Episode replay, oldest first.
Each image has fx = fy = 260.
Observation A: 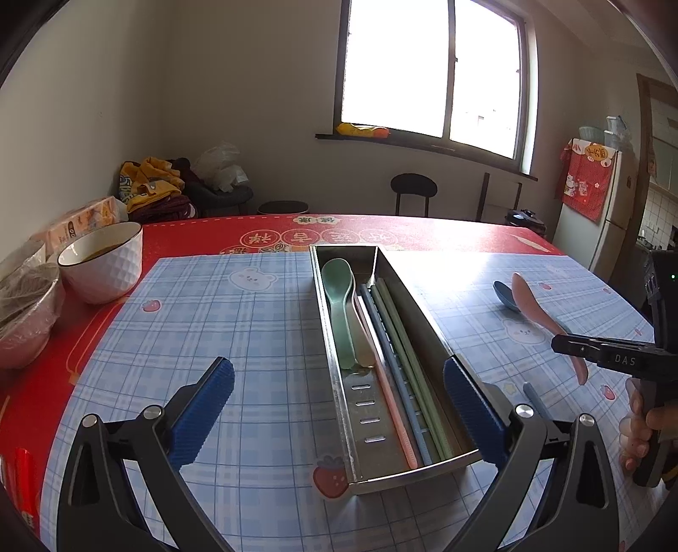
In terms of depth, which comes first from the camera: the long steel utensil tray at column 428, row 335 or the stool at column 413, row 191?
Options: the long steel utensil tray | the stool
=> the long steel utensil tray
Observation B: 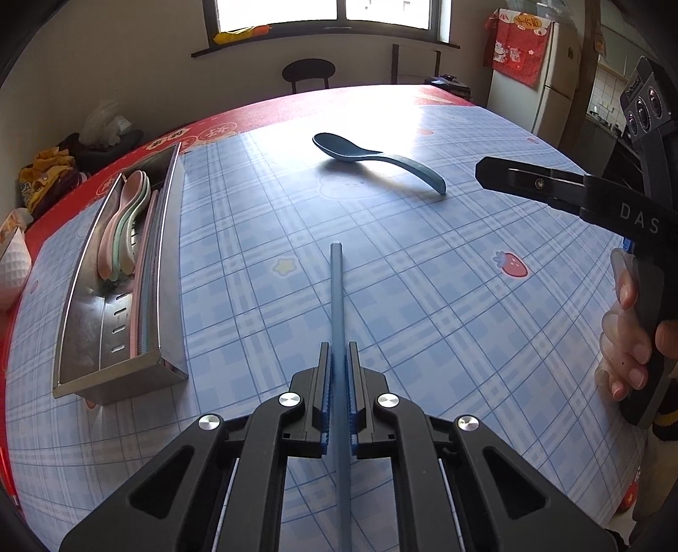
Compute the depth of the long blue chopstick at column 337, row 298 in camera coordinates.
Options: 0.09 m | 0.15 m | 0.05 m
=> 0.15 m
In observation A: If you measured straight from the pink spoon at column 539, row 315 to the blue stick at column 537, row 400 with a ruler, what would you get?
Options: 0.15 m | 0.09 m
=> 0.09 m
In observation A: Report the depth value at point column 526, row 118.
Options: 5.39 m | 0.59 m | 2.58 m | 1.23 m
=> 1.23 m
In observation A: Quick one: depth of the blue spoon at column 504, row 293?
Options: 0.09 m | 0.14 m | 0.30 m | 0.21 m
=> 0.30 m
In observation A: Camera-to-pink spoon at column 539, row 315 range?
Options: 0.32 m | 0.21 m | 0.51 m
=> 0.21 m
